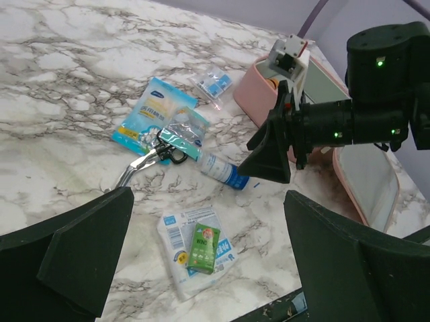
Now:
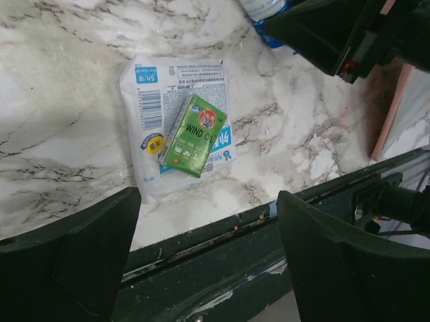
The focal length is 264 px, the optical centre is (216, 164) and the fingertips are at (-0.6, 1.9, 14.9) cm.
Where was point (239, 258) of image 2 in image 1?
out of view
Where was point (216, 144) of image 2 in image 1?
[221, 251]
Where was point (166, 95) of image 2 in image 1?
[182, 228]
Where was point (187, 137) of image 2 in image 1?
[198, 246]
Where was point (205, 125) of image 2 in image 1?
[207, 237]
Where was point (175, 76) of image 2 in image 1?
[185, 217]
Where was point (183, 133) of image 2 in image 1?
[195, 244]
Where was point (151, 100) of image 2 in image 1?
[174, 232]
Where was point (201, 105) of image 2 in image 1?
[202, 227]
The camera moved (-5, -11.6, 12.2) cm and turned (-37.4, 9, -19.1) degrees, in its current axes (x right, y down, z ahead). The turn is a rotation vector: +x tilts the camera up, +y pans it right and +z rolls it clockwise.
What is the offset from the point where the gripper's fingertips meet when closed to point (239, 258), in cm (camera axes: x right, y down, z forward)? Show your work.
Match in image 1: out of view, so can't triangulate
Depth: about 31.1 cm
Right of the camera = (x - centre x) * depth / focal length = (239 - 216) * 31.1 / 264 = 2.7 cm
Down from the camera = (y - centre y) * depth / focal length = (258 - 164) * 31.1 / 264 = 11.1 cm
From the fingertips = (right, down, depth) - fingertips = (2.7, 11.1, 31.1) - (-0.6, 1.9, 14.9) = (3.3, 9.2, 16.2) cm
Would closing now pinch that exact spot? no
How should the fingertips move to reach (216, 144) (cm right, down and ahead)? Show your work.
Match in image 1: (221, 251)
Lens distortion: small
With the camera's turn undone = (221, 251) rotated by (37.4, -9, 19.1) degrees = (179, 64)
Disparity in y = 64 - 144 = -80 px
Pixels from centre = 64 - 164 = -100 px
Depth = (focal length * move down - pixels from centre * move ahead) / disparity = (264 * (-11.6) - (-100) * 12.2) / (-80) = (-3062.4 - (-1220)) / (-80) = -1842.4 / (-80) = 23.0 cm
Right of the camera = (x - centre x) * depth / focal length = (216 - 216) * 23.0 / 264 = 0.0 cm
Down from the camera = (y - centre y) * depth / focal length = (144 - 164) * 23.0 / 264 = -1.7 cm
From the fingertips = (right, down, depth) - fingertips = (0.0, -1.7, 23.0) - (-0.6, 1.9, 14.9) = (0.6, -3.6, 8.1) cm
Would closing now pinch that exact spot? no
